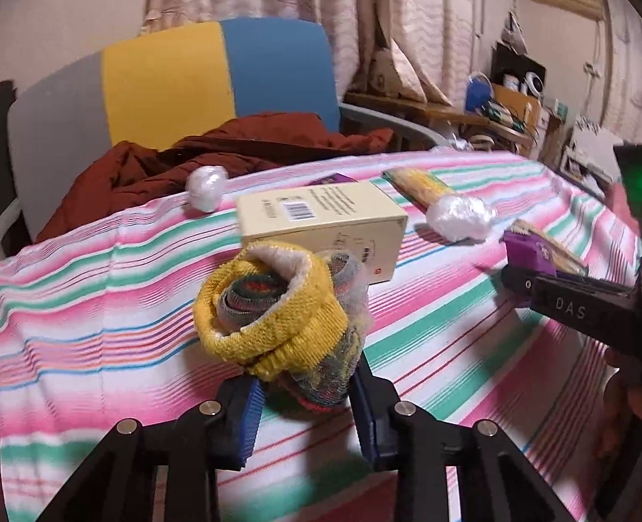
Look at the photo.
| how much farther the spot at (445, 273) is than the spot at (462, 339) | 49 millimetres |
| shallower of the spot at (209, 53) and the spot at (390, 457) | the spot at (390, 457) |
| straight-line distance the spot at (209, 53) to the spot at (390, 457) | 932 millimetres |
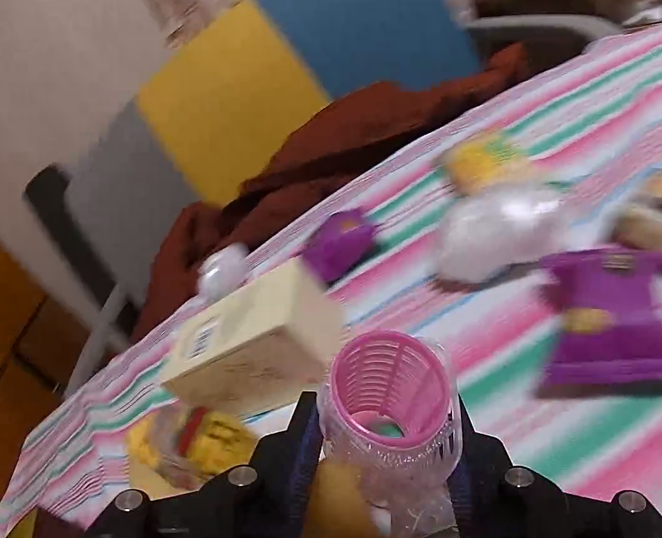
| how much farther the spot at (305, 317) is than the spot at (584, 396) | 67 millimetres |
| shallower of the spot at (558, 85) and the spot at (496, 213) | the spot at (496, 213) |
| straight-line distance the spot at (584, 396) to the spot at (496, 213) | 92 millimetres |
